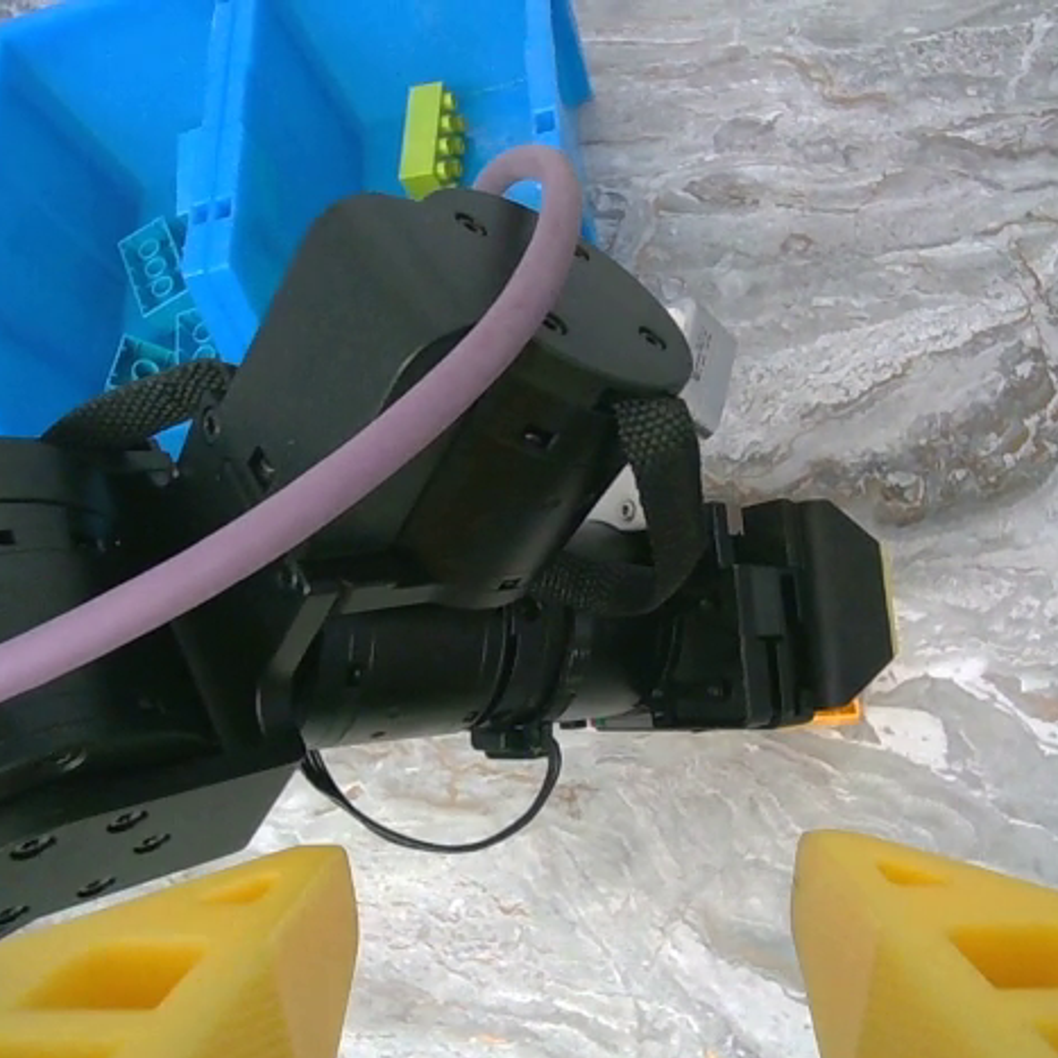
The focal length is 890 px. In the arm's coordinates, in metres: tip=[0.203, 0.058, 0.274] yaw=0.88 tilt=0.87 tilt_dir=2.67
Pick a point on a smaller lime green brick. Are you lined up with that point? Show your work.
Smaller lime green brick: at (431, 164)
Spot straight below the gripper: (755, 901)
Error right in the image ≈ -0.125 m
Error up in the image ≈ 0.356 m
Image right, in the arm's axes = (cos(yaw), sin(yaw)) = (cos(0.88), sin(0.88)) = (0.637, 0.771)
Image up, in the arm's axes = (-sin(yaw), cos(yaw)) = (-0.771, 0.637)
Move = error right · image right + error up · image up = -0.125 · (0.637, 0.771) + 0.356 · (-0.771, 0.637) = (-0.354, 0.130) m
Target = tip + move = (0.203, 0.058) + (-0.354, 0.130) = (-0.151, 0.188) m
Distance to move = √((-0.354)² + 0.130²) = 0.377 m
Lined up (within 0.02 m)? 0.377 ≥ 0.02, so no
